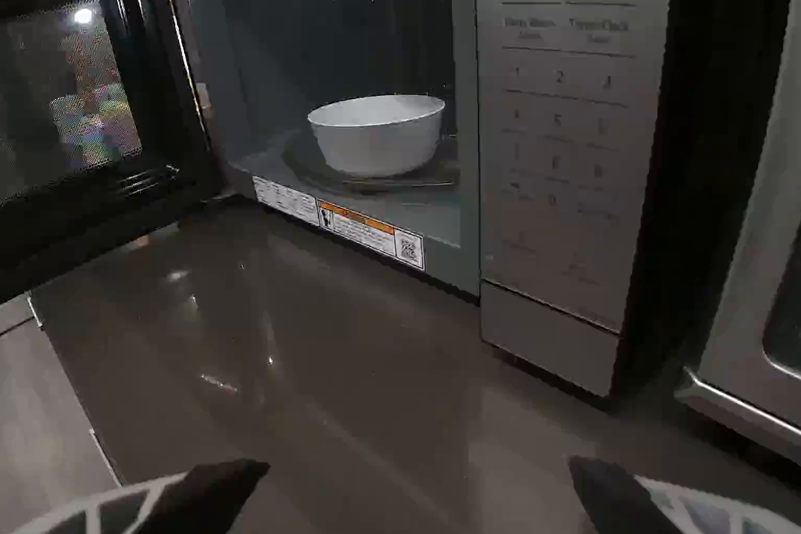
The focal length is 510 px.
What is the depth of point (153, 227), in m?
0.52
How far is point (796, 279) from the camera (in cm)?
16.6
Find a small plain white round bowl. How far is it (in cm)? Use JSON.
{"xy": [374, 136], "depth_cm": 39.0}
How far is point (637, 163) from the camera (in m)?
0.19
